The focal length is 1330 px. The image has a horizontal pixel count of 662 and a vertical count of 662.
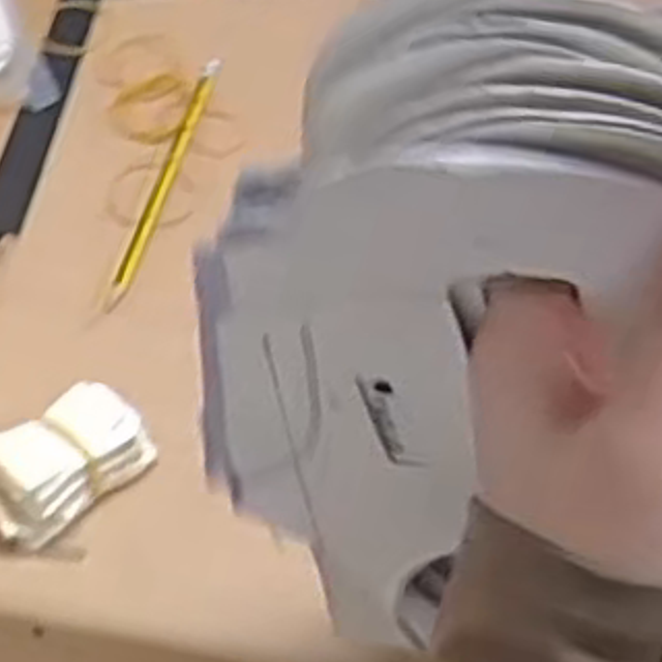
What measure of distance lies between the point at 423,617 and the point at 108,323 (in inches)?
9.42

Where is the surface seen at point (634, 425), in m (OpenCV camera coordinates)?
(0.063, 0.020, 0.283)

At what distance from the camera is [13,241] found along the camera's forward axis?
64.1 cm

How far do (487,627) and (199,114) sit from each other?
445mm

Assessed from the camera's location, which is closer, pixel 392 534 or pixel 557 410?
pixel 557 410

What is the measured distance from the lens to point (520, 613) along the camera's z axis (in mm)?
297

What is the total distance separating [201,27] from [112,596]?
0.35 meters

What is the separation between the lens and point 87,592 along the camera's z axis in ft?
1.72

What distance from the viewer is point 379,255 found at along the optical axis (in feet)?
1.05

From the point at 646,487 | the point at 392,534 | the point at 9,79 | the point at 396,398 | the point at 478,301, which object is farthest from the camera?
the point at 9,79

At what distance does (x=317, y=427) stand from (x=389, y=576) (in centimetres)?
6.4

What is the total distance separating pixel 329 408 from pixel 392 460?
23 mm

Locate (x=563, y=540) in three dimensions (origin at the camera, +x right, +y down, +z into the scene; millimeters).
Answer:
(50, 45, 289)

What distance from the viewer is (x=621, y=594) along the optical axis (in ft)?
0.94

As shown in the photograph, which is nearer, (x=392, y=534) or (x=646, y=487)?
(x=646, y=487)

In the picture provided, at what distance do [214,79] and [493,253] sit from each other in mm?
429

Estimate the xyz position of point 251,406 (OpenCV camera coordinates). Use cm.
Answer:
(-2.3, 2.2, 38.0)

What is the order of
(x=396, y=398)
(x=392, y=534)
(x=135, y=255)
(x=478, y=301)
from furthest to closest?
(x=135, y=255)
(x=392, y=534)
(x=396, y=398)
(x=478, y=301)

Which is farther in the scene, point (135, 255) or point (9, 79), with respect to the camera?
point (9, 79)

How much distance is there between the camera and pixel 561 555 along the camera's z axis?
29.0 cm

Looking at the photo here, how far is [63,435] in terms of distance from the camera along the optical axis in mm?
542

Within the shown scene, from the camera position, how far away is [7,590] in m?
0.53

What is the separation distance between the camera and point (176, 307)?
61.4 cm
